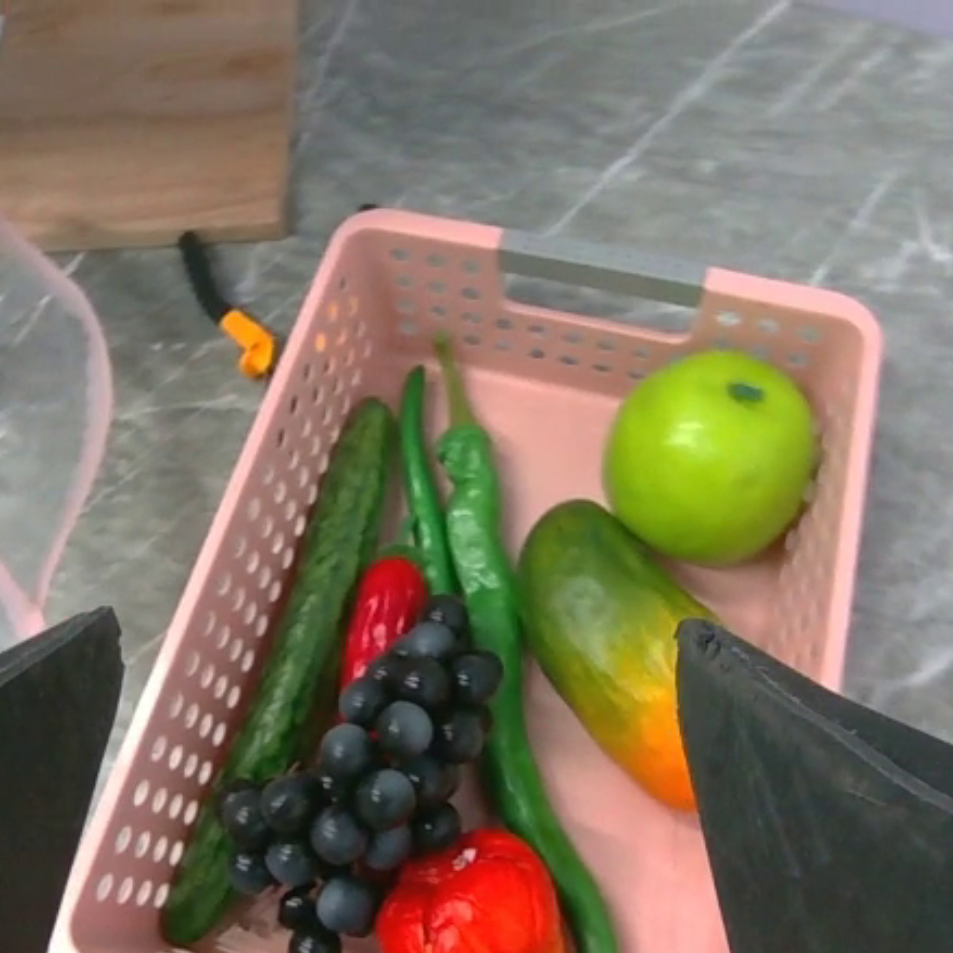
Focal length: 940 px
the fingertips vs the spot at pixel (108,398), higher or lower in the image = lower
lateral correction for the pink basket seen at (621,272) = right
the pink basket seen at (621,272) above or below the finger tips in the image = above
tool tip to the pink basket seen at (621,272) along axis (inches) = 8.6
